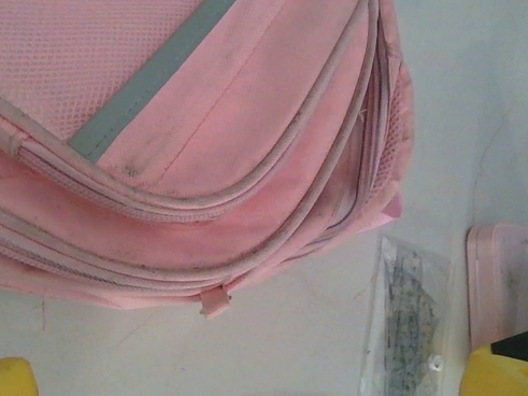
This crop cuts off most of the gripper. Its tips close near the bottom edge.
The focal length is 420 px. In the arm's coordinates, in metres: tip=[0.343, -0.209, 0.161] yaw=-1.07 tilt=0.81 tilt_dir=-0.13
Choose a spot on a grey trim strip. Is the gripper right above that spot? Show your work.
Grey trim strip: pixel (95, 136)
Where the gripper would land: (99, 333)
Gap right in the picture ≈ -0.026 m
Gap up in the picture ≈ 0.068 m
Picture right, in the arm's axes = (cos(yaw), sin(yaw)) = (cos(-1.07), sin(-1.07)) = (0.480, -0.877)
Picture up, in the arm's axes = (-sin(yaw), cos(yaw)) = (0.877, 0.480)
Move = gap right × picture right + gap up × picture up = -0.026 × (0.480, -0.877) + 0.068 × (0.877, 0.480) = (0.047, 0.055) m
Target = tip + move = (0.343, -0.209) + (0.047, 0.055) = (0.390, -0.154) m
Length of the move = √(0.047² + 0.055²) = 0.072 m
Lined up (within 0.02 m)? 0.072 ≥ 0.02, so no
